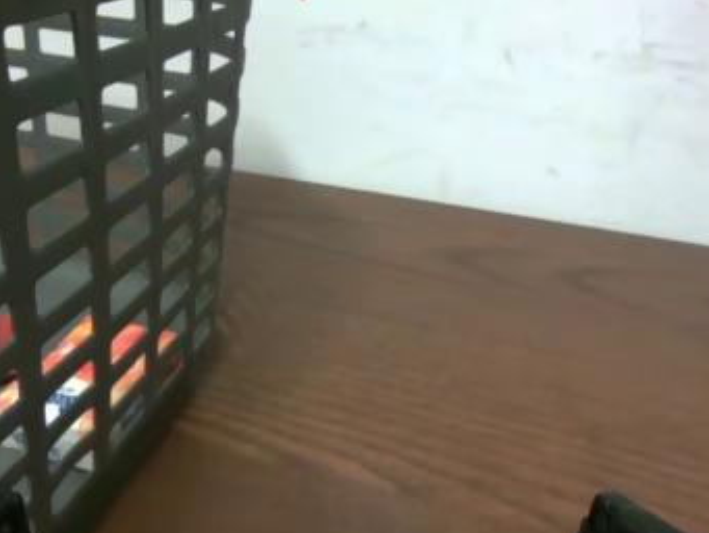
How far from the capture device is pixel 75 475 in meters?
0.243

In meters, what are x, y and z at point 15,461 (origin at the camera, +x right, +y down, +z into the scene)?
(-0.105, 0.060, 0.199)

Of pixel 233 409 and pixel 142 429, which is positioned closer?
pixel 142 429

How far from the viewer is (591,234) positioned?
589mm

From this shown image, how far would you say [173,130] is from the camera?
10.06 inches

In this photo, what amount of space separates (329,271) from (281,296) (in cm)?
4.9

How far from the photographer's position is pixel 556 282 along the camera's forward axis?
0.512m

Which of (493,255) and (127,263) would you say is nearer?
(127,263)

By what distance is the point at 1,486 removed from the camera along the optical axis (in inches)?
7.66

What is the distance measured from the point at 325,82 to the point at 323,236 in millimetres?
151

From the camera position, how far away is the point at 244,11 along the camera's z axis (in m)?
0.277

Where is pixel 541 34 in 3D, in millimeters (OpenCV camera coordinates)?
(145, -182, 548)

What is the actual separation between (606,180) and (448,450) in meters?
0.330

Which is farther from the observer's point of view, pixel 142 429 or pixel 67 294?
pixel 142 429

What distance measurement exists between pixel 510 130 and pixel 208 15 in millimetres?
387

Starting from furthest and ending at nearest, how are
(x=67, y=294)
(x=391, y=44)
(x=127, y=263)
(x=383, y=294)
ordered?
(x=391, y=44) > (x=383, y=294) > (x=127, y=263) > (x=67, y=294)

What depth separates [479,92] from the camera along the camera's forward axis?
57.8 centimetres

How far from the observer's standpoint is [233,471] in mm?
321

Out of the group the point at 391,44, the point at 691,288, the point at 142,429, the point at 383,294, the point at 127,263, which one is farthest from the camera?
the point at 391,44

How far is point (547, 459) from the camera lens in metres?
0.350

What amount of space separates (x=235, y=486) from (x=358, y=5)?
416mm

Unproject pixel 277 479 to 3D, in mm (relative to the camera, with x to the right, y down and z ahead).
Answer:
(-37, 103, 320)

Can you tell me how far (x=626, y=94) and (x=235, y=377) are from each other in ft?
1.253
